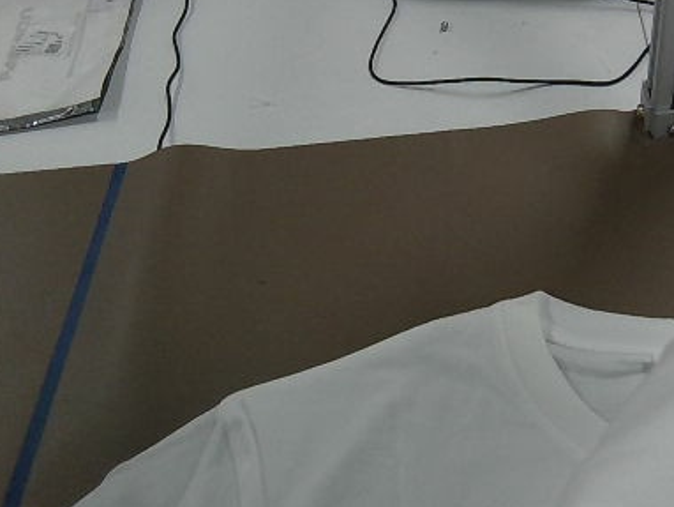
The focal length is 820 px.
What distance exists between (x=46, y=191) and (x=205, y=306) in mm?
177

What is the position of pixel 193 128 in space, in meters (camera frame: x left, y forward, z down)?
(0.133, 0.776, -0.117)

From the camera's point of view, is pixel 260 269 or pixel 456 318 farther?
pixel 260 269

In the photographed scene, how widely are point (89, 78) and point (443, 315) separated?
54.0 cm

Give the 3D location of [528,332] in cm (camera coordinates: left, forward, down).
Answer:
(-10.4, 43.9, 4.3)

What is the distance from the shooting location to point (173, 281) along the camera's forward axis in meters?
0.524

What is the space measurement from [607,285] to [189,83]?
508 mm

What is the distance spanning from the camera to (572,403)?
0.411 metres

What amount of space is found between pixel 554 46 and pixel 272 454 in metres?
0.484

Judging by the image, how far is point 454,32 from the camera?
30.66 inches

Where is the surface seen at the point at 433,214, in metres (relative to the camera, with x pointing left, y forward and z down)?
(-0.061, 0.510, -0.024)

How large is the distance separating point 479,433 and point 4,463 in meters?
0.263

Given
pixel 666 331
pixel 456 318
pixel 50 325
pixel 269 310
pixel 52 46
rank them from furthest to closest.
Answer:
pixel 52 46 > pixel 50 325 > pixel 269 310 > pixel 456 318 > pixel 666 331

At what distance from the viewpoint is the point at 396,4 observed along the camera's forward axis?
825 millimetres

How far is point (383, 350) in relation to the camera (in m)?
0.456

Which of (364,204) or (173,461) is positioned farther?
(364,204)

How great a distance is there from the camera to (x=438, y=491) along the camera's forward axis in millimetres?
401

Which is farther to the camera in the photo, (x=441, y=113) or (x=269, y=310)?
(x=441, y=113)

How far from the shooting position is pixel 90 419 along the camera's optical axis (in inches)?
18.74

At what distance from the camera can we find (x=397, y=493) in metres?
0.405

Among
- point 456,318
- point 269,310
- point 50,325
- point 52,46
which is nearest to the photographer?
point 456,318

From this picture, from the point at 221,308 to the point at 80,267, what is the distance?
111mm

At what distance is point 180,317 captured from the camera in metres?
0.506
